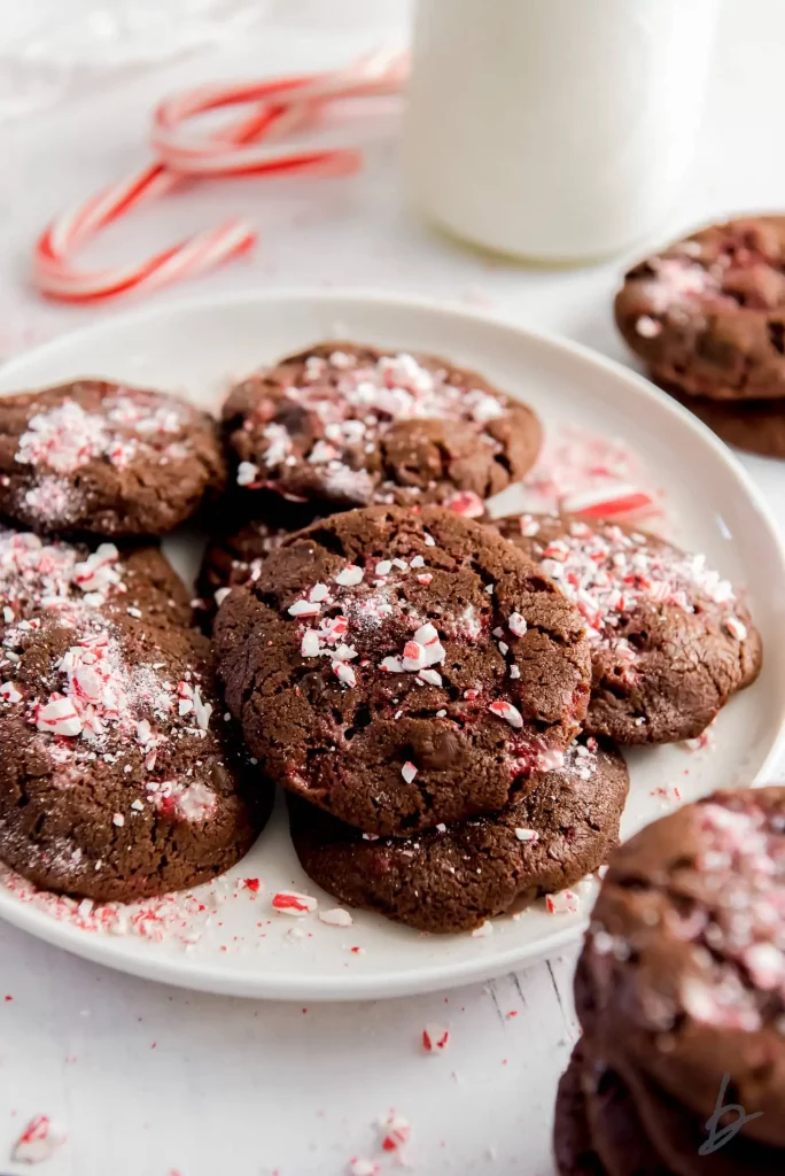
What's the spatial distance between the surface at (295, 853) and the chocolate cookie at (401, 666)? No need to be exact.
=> about 44 mm
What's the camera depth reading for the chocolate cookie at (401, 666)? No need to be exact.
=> about 351 mm
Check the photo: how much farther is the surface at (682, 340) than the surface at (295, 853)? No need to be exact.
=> about 92 mm
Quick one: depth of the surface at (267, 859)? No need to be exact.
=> about 359 mm
